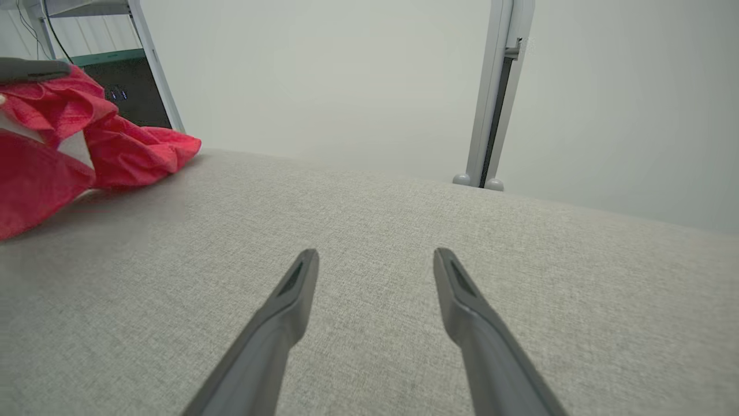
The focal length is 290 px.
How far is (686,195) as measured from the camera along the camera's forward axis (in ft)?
1.645

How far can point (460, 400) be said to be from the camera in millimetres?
126

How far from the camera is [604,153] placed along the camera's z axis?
52.8cm

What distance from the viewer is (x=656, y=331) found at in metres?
0.149

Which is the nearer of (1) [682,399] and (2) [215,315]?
(1) [682,399]

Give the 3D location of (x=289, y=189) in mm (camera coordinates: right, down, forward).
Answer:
(-93, -45, 325)

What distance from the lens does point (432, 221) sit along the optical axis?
25.2 centimetres

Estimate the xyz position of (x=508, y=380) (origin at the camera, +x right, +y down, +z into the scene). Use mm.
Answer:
(30, 33, 61)

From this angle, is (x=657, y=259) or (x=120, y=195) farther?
(x=120, y=195)

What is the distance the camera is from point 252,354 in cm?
6.5

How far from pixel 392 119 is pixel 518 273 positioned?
562 millimetres

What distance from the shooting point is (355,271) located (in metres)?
0.199

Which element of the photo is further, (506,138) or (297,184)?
(506,138)

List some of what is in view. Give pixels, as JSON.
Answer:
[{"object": "garment", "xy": [86, 145]}]

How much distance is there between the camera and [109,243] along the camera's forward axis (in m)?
0.253

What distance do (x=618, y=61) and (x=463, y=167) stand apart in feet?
1.036

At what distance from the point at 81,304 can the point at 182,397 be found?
12.8cm

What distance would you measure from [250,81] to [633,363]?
93.2cm
